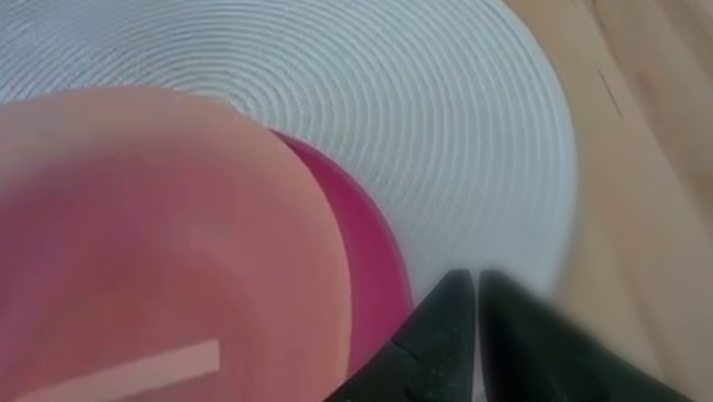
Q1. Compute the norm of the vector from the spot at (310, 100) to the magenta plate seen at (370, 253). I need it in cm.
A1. 10.2

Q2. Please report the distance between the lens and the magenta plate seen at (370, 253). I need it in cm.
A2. 22.9

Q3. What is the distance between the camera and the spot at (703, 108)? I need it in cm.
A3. 26.8

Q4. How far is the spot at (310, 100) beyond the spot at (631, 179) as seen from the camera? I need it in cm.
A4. 4.3

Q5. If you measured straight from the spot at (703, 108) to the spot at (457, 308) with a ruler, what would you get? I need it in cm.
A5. 25.4

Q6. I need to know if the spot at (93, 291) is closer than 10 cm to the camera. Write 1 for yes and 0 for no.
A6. 0

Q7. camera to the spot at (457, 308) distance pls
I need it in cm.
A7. 8.5

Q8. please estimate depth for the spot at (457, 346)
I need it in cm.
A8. 7.2

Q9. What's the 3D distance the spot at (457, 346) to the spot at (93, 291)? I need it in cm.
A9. 20.1

